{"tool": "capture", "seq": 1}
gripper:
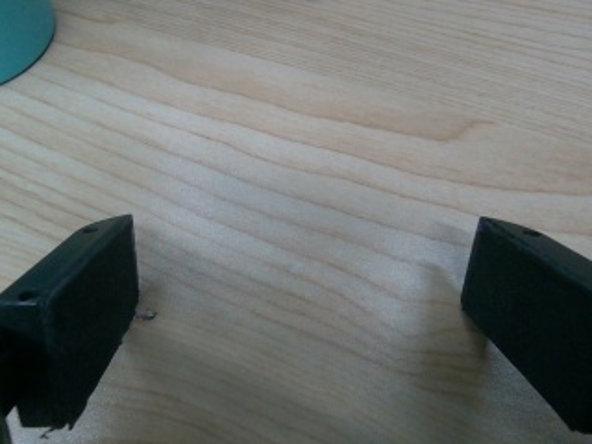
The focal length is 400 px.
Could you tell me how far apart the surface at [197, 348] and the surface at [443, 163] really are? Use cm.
8.7 centimetres.
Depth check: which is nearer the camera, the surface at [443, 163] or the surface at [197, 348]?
The surface at [197, 348].
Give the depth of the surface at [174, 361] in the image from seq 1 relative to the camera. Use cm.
9.2 centimetres.
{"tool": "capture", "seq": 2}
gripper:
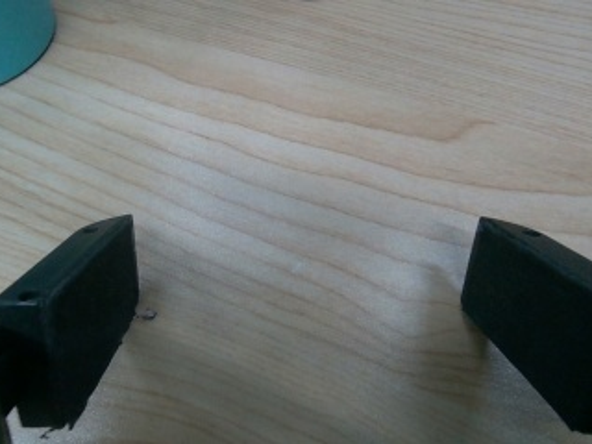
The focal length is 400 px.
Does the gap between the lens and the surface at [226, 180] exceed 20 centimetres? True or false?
False.
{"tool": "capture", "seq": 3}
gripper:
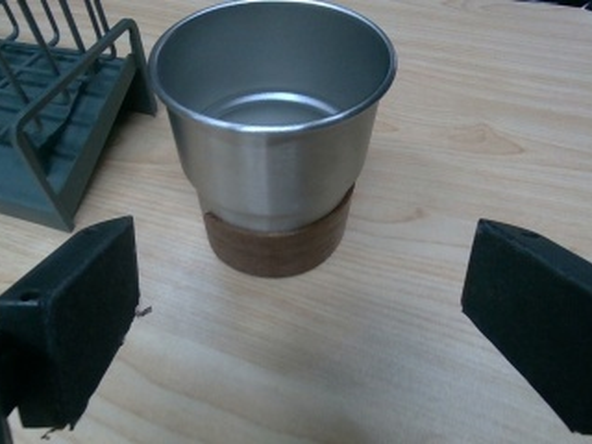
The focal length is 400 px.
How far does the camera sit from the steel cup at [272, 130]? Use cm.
10.4 centimetres.
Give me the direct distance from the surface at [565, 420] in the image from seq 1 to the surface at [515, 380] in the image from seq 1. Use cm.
2.7 centimetres.
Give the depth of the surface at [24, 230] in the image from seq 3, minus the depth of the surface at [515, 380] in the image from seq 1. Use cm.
8.6 centimetres.
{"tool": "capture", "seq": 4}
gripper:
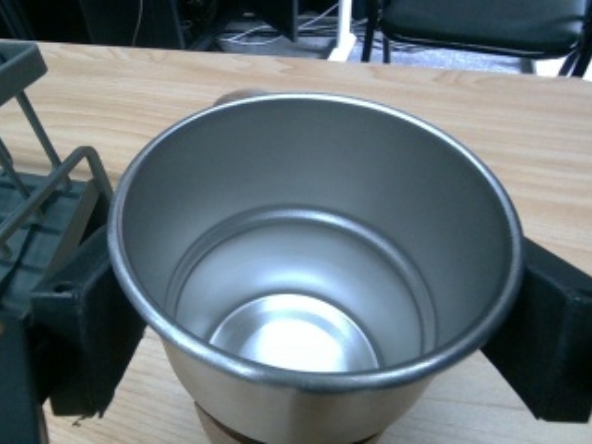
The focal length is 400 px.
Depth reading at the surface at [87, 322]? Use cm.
6.3 centimetres.
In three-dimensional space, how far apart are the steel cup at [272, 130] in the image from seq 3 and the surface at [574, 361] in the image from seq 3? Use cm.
7.7 centimetres.
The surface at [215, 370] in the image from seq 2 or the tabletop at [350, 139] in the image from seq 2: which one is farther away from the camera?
The tabletop at [350, 139] in the image from seq 2.
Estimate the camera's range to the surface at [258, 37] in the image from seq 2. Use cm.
14.4 centimetres.
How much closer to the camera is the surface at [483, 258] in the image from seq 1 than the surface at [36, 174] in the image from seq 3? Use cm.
6.5 centimetres.
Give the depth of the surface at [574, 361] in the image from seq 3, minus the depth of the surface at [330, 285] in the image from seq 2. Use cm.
-3.6 centimetres.
